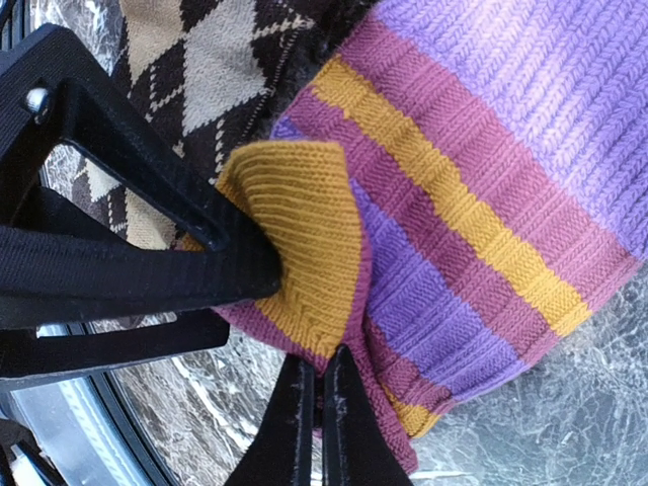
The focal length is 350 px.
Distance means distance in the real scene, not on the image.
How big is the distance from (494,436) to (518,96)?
0.312 feet

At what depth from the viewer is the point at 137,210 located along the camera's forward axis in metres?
0.119

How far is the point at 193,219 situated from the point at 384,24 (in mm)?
59

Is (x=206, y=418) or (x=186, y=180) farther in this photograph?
(x=206, y=418)

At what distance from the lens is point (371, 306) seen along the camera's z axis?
8.3cm

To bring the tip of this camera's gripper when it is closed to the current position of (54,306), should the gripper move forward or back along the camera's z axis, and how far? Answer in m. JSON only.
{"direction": "back", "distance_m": 0.040}

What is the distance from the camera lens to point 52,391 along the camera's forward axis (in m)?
0.249

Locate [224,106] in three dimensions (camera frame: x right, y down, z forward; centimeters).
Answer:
(-2.6, -4.0, 9.4)

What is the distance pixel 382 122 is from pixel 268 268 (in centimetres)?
4.1

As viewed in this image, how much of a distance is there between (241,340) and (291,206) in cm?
6.8

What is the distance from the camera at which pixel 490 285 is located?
0.228 ft

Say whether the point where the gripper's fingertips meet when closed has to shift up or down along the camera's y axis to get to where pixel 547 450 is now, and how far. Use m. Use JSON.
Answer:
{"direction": "down", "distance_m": 0.035}

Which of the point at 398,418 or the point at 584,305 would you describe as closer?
the point at 584,305

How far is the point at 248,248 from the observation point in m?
0.075

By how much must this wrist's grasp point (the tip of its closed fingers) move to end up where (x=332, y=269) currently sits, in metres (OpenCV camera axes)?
(0.003, -0.025, -0.008)

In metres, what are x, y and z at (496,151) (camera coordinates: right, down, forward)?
(0.037, -0.019, 0.063)

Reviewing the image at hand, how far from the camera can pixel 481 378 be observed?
77 millimetres

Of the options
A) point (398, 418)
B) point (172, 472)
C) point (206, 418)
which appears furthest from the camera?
point (172, 472)

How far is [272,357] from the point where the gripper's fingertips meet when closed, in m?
0.038

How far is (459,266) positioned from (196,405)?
0.131 metres

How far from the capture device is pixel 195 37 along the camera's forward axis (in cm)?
9.2

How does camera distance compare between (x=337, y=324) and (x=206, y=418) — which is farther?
(x=206, y=418)

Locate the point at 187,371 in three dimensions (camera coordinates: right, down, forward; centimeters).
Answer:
(-5.5, 5.5, 13.8)

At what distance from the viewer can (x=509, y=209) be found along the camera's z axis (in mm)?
64

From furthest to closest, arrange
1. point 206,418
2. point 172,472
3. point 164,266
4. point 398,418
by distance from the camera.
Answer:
point 172,472
point 206,418
point 398,418
point 164,266

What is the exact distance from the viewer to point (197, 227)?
0.234ft

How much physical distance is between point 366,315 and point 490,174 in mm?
44
